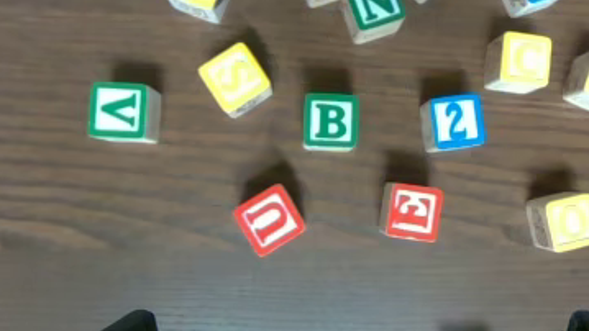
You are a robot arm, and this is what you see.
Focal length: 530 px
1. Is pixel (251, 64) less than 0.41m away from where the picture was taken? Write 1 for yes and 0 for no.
1
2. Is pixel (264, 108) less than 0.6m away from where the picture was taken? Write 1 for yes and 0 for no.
1
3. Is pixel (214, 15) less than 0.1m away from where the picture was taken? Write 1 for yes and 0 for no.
0
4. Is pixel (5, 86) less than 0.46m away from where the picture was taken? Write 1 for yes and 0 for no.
1
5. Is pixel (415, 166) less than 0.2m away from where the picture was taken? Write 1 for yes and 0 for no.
0
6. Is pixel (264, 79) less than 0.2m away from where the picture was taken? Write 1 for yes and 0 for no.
0
